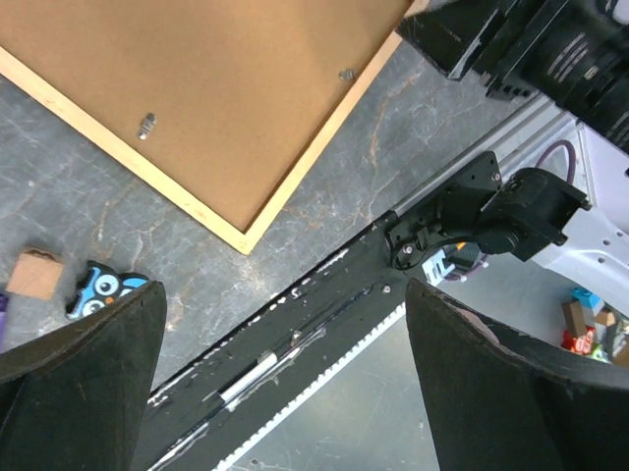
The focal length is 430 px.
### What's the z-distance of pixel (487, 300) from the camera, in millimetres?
635 millimetres

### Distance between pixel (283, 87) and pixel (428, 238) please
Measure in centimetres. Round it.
25 centimetres

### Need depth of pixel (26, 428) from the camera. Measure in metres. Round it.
0.07 metres

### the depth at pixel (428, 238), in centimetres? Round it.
52 centimetres

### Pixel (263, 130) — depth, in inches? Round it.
16 inches

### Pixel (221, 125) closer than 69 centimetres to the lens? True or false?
true

